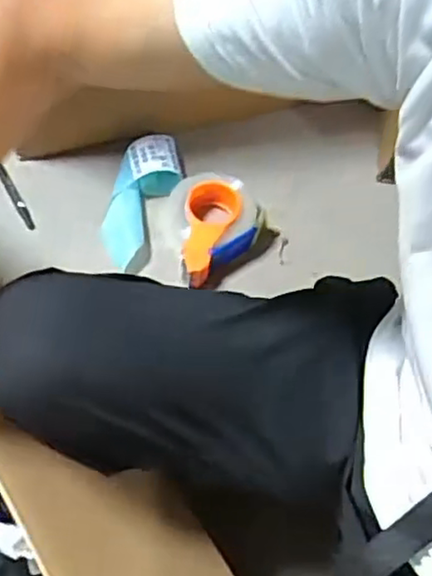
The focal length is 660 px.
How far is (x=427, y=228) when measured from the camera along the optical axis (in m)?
0.325

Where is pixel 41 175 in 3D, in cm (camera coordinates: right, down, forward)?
(-26.9, -17.3, 100.3)

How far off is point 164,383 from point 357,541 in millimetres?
201

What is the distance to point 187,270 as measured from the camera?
0.950 metres

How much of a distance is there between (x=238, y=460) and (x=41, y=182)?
64.2cm

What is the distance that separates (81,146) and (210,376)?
67.1 centimetres

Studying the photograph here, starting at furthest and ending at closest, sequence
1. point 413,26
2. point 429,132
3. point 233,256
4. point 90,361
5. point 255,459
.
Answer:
1. point 233,256
2. point 255,459
3. point 90,361
4. point 429,132
5. point 413,26

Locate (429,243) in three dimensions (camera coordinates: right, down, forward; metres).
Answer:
(0.104, -0.022, 0.333)

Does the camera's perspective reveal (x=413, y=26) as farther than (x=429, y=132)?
No

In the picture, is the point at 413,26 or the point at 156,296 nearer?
the point at 413,26

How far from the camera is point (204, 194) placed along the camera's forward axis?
1017 mm

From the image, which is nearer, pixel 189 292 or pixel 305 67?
pixel 305 67

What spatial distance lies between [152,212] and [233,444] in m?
0.622

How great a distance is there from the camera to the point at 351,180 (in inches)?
41.93

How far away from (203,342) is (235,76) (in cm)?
20.8

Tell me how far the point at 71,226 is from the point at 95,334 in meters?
0.593

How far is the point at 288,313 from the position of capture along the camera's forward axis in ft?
1.739

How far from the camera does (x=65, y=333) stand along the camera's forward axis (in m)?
0.449

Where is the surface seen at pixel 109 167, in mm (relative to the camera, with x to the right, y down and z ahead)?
(-175, -198, 1076)

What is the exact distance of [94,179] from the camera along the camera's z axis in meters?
1.054

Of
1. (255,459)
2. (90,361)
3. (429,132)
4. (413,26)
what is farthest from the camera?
(255,459)

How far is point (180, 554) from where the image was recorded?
0.584 metres

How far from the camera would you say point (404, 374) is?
534 mm
